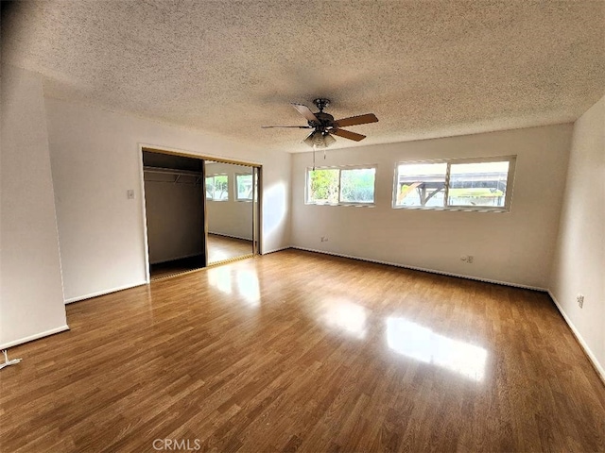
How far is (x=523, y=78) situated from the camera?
81.8 inches

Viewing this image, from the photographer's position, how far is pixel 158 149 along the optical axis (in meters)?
3.57

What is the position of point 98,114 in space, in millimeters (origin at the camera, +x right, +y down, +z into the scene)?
(-2488, -1368, 3008)

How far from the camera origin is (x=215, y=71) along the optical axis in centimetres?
205

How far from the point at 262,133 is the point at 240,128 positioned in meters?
0.38

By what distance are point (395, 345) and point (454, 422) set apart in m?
0.78

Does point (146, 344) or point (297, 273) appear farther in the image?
point (297, 273)

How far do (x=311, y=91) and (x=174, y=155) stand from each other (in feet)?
8.65

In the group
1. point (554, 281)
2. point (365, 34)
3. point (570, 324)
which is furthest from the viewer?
point (554, 281)

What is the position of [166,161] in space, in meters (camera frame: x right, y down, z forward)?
(-2.58, -1.23, 4.68)

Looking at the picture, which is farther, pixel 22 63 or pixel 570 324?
pixel 570 324

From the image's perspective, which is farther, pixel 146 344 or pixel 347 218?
pixel 347 218

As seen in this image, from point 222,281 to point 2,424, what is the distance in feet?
8.25

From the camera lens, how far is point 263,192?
17.7 feet

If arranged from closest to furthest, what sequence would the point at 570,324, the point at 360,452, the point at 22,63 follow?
the point at 360,452 < the point at 22,63 < the point at 570,324

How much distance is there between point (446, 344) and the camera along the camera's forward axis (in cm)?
228

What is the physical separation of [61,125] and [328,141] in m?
2.98

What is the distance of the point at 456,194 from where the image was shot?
413 cm

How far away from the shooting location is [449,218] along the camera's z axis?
4.16 meters

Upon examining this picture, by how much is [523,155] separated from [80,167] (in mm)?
5852

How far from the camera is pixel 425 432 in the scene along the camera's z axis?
4.68 feet

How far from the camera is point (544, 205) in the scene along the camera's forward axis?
136 inches

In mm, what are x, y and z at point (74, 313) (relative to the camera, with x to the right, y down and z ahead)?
(-2523, 967, 2723)
